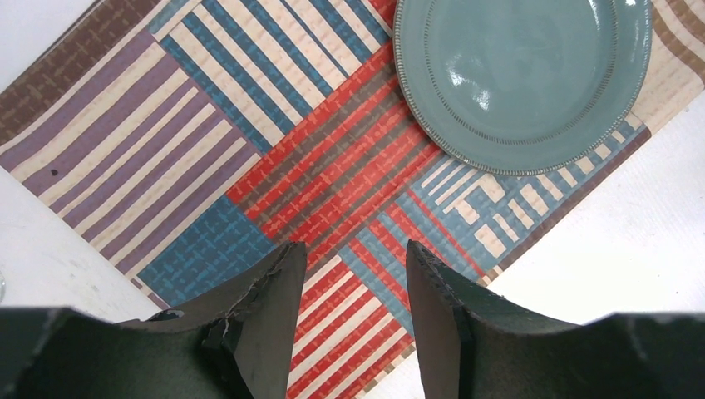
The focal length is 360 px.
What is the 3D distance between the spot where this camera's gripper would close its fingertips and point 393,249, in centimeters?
18.3

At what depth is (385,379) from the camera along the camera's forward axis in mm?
342

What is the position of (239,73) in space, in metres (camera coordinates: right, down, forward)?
(-0.102, -0.104, 0.294)

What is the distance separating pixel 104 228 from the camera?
0.298 m

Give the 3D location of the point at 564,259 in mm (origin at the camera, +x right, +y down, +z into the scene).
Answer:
(194, 57, 349)

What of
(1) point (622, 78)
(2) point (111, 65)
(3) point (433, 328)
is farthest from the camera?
(1) point (622, 78)

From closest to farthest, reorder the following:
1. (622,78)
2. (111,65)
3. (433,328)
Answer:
(433,328) → (111,65) → (622,78)

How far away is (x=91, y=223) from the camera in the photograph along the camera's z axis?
0.970 feet

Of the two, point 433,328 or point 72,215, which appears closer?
point 433,328

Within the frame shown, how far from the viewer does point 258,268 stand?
107 mm

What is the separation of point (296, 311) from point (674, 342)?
11.6 centimetres

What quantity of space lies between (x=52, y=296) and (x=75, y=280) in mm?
23

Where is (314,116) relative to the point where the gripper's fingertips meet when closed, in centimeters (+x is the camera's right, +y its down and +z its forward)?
(-4.0, -8.9, 15.6)

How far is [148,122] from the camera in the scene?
0.292 meters

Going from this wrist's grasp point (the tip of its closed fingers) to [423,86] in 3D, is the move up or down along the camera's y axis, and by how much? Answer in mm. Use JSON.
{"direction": "up", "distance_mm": 111}

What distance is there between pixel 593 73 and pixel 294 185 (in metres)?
0.279

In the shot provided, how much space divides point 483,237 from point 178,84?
295 mm

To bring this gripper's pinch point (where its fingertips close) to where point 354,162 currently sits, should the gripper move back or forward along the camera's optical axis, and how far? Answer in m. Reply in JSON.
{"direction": "forward", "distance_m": 0.165}

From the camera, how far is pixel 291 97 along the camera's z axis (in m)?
0.301

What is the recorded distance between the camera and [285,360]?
0.383 ft

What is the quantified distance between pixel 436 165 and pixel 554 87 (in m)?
0.122

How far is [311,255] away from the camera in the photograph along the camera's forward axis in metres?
0.320

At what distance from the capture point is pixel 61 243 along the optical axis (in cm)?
29.6

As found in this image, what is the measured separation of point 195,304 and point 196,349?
0.093 feet

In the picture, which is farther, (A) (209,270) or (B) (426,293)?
(A) (209,270)

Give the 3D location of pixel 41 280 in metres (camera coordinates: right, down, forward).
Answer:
(-0.273, 0.068, 0.299)

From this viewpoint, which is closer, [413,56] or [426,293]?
[426,293]
